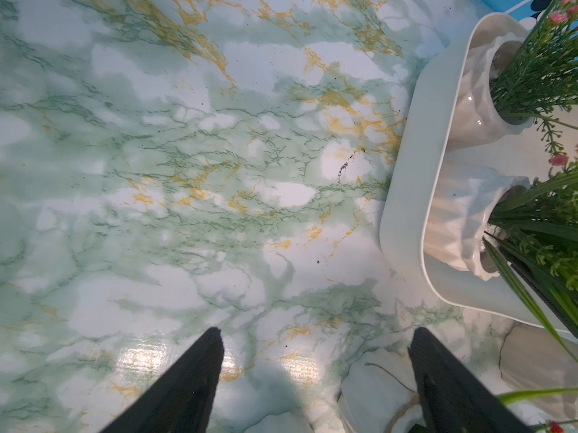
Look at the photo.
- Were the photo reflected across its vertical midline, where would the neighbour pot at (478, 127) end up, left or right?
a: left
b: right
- a
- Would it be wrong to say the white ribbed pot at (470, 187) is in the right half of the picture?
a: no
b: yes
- a
